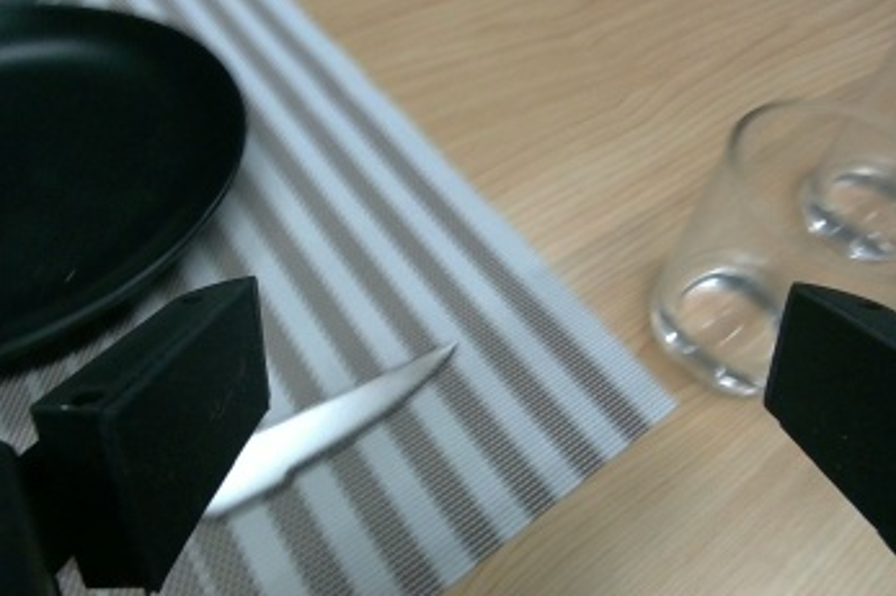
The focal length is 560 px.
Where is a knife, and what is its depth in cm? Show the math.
Location: (285, 447)
Edges: (316, 406), (338, 444)
Size in pixels = √((338 - 316)² + (444 - 406)²) = 44 px
Real size ≈ 1.5 cm
Depth = focal length · real size / size in pixels = 560 · 1.5 / 44 = 19.1 cm
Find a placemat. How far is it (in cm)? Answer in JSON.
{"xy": [398, 272], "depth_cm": 23.6}
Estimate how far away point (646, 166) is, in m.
0.285
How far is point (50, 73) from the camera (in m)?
0.277
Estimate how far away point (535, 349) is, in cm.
22.0
